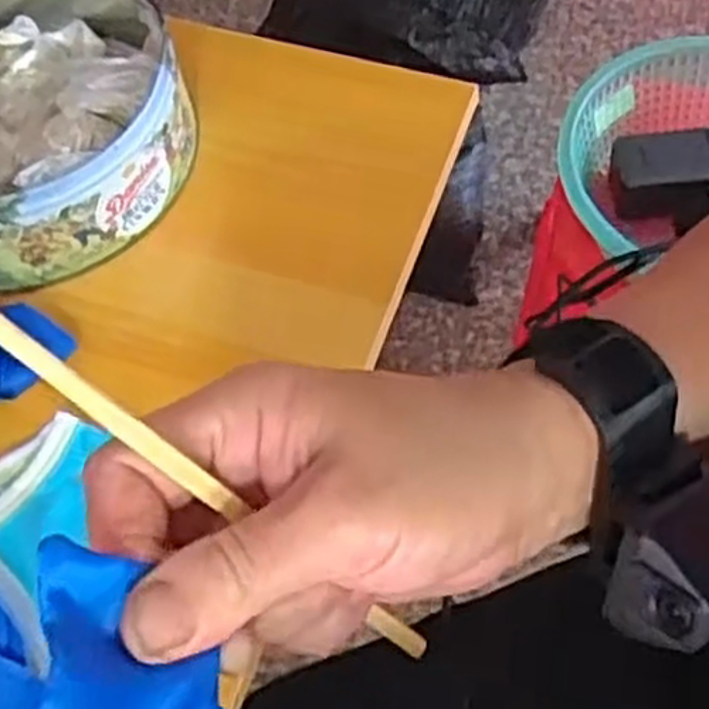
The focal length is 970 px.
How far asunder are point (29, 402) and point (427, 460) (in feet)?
0.972

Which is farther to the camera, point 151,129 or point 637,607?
point 151,129

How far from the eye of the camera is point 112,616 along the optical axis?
0.240m

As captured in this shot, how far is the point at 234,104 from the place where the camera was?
22.46 inches

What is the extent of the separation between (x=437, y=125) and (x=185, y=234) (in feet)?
0.516

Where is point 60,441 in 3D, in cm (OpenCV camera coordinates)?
(-13.4, 3.7, 47.2)

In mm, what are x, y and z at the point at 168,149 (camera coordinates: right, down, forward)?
(-99, -112, 517)

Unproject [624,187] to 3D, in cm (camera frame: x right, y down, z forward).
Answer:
(20.8, -12.9, 72.3)

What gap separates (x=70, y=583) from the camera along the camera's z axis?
0.780 feet

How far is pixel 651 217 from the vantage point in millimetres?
745

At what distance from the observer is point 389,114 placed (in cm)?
55.5

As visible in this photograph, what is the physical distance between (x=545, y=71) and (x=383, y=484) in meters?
1.024

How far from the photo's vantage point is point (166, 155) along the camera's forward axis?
517 mm

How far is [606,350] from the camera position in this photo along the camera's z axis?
11.20 inches

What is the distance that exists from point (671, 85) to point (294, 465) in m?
0.612

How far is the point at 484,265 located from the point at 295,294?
560 mm

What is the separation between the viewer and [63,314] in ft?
1.664

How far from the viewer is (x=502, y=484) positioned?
0.849 ft

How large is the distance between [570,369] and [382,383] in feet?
0.181
